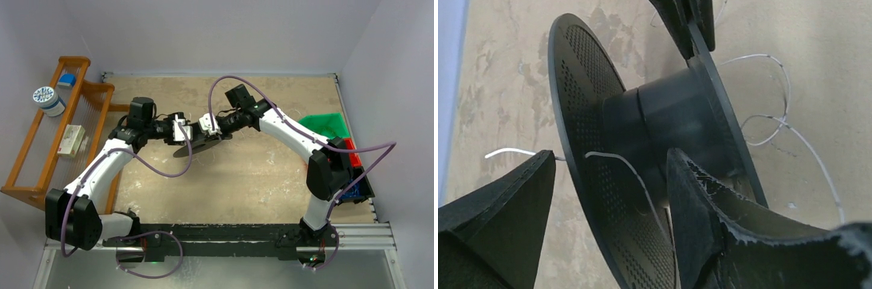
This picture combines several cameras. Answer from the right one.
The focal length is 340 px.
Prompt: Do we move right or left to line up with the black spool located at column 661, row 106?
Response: right

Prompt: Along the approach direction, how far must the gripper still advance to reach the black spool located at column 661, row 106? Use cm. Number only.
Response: 5.3

